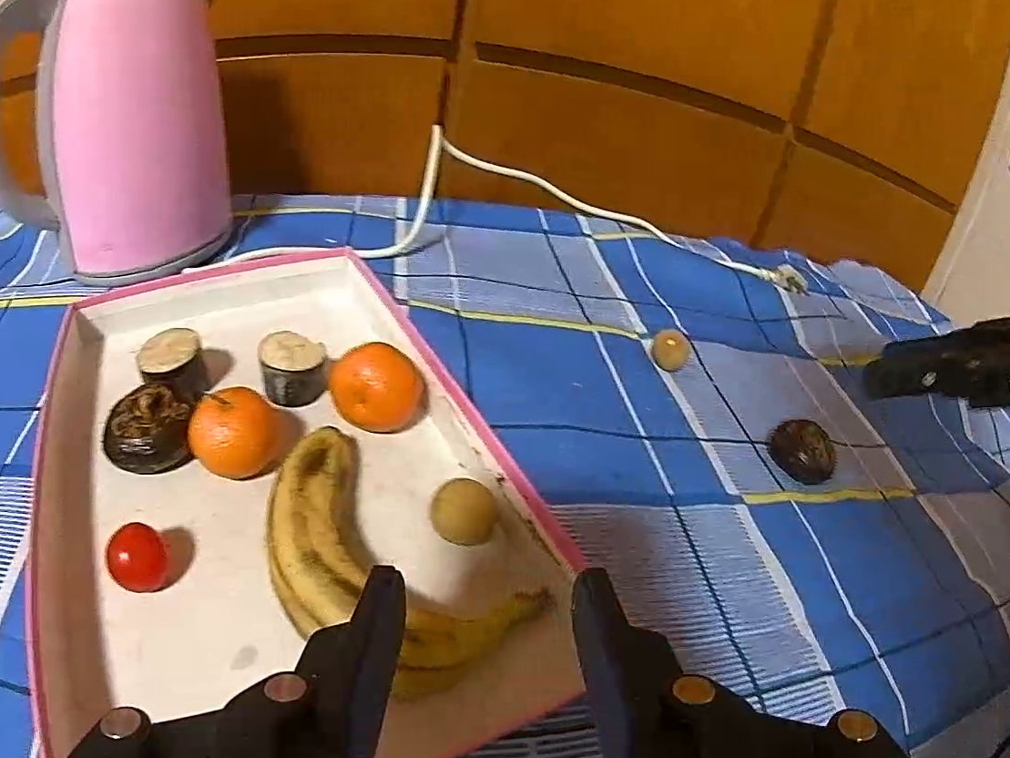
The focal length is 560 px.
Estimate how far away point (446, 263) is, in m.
0.409
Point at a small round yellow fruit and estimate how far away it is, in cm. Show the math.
Pixel: (462, 512)
Edge pixels: (432, 501), (494, 522)
Size in the image = √((494 - 432)² + (522 - 501)²) = 65 px
Actual size ≈ 2.5 cm
Depth = focal length × actual size / size in the image = 560 × 2.5 / 65 = 21.5 cm
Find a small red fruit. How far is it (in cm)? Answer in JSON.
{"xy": [133, 553], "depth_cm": 16.8}
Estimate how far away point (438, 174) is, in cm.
52.3
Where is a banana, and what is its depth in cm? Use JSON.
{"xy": [320, 561], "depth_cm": 17.5}
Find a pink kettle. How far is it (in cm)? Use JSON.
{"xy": [127, 97], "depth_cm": 25.4}
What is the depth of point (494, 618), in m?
0.189
